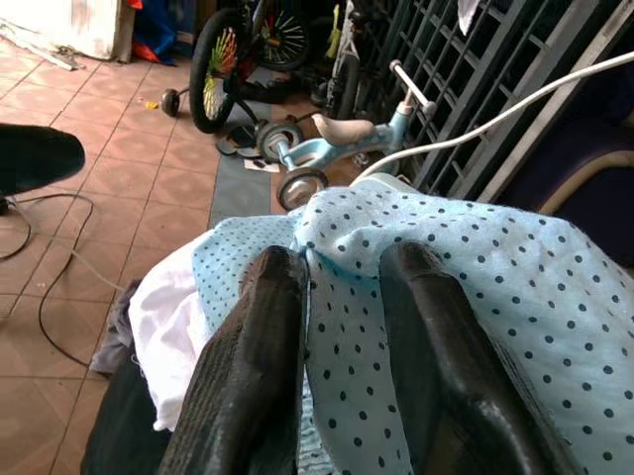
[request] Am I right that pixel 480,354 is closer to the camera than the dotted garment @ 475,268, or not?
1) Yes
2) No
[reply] 1
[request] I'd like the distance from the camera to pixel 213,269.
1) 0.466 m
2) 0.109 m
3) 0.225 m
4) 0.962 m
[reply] 3
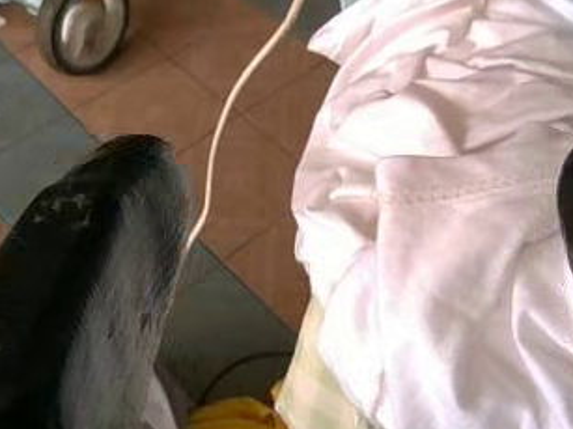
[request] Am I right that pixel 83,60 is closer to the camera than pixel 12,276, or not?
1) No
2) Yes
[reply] 1
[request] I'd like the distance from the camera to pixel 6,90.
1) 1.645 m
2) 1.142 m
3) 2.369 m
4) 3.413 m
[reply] 2
